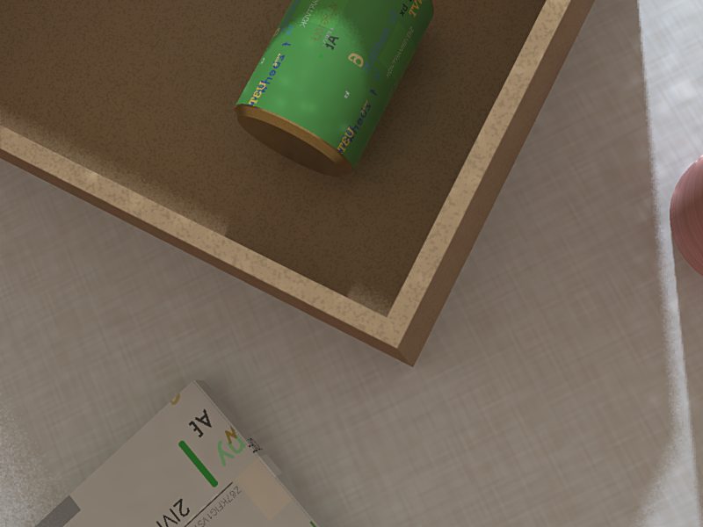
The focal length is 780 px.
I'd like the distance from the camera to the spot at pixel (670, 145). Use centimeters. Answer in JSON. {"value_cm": 45.1}
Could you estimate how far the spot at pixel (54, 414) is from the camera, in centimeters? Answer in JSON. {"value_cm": 46.4}
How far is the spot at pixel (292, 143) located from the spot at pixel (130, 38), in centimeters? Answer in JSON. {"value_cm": 15.5}
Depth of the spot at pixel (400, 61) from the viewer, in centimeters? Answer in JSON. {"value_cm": 42.5}
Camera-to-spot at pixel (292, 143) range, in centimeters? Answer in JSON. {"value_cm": 42.2}
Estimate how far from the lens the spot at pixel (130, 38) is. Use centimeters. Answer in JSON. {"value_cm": 49.8}
